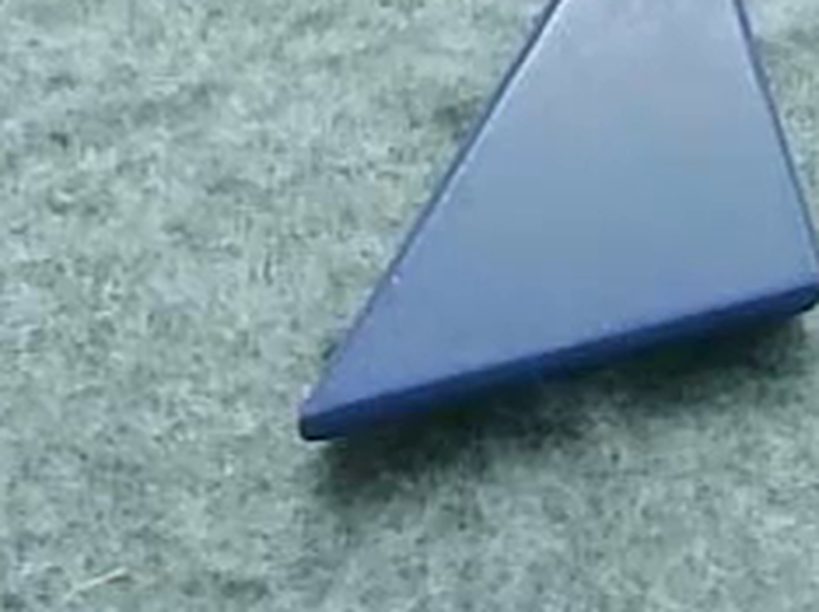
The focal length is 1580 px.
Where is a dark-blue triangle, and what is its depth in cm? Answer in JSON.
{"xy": [614, 215], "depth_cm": 13.6}
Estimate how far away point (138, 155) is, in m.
0.148
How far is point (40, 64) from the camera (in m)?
0.150
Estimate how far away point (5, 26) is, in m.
0.151
